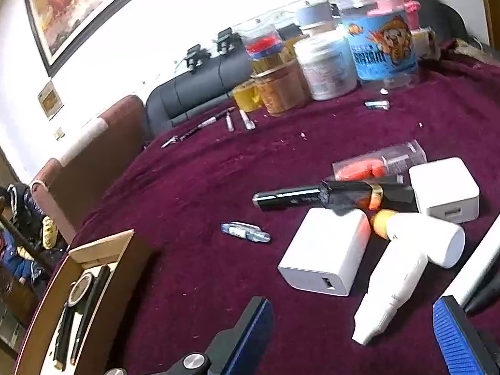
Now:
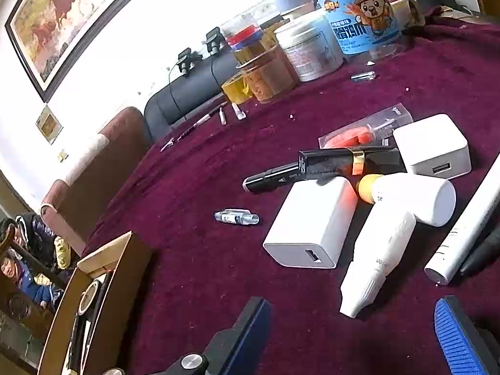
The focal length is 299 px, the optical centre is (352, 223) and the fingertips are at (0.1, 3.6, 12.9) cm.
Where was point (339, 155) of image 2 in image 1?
[359, 188]
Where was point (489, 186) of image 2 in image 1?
[495, 234]
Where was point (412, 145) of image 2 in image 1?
[427, 187]
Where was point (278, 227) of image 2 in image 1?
[293, 251]
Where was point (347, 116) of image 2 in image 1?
[360, 144]
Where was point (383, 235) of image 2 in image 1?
[398, 272]
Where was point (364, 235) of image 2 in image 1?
[378, 269]
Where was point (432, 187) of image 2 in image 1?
[446, 232]
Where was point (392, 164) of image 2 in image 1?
[405, 202]
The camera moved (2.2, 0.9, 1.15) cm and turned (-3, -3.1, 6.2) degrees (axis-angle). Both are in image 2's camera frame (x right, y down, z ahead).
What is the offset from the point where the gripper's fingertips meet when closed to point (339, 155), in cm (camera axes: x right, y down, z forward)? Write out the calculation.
Same point in image 1: (359, 188)
Lens distortion: small
With the camera's turn undone = (359, 188) rotated by (3, 3.1, -6.2) degrees = (371, 171)
Disparity in x = 371 - 339 = 32 px
Pixels from centre = 371 - 352 = 19 px
Depth = (focal length * move right - pixels from centre * move ahead) / disparity = (299 * 2.2 - 19 * 1.15) / 32 = (657.8 - 21.85) / 32 = 635.95 / 32 = 19.9 cm
Right of the camera = (x - centre x) * depth / focal length = (339 - 352) * 19.9 / 299 = -0.9 cm
Down from the camera = (y - centre y) * depth / focal length = (155 - 223) * 19.9 / 299 = -4.5 cm
From the fingertips = (right, down, depth) - fingertips = (-0.9, -4.5, 19.9) - (0.1, 3.6, 12.9) = (-1.0, -8.1, 7.0) cm
Is that point where the fingertips would close? no
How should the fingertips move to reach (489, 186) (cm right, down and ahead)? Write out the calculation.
Same point in image 1: (495, 234)
Lens distortion: too large to triangulate
Depth by eye: about 16.1 cm
Right of the camera: about 8.0 cm
Down from the camera: about -2.2 cm
From the fingertips = (right, down, depth) - fingertips = (8.0, -2.2, 16.1) - (0.1, 3.6, 12.9) = (7.9, -5.8, 3.2) cm
Is that point where the fingertips would close? no
